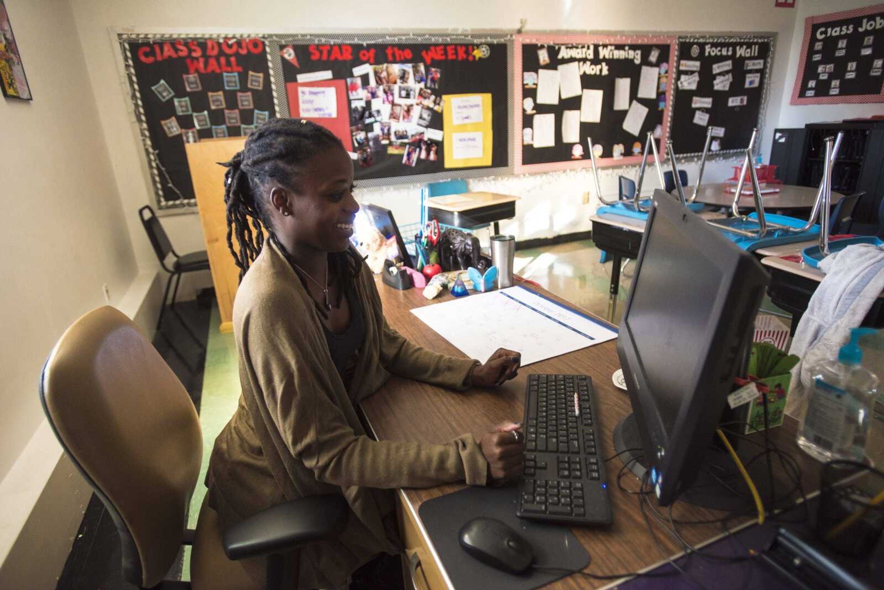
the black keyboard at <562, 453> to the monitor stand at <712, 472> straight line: 9 inches
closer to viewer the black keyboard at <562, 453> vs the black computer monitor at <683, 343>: the black computer monitor
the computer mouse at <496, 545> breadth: 2 inches
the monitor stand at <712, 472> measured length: 11 inches
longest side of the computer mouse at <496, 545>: 4 inches
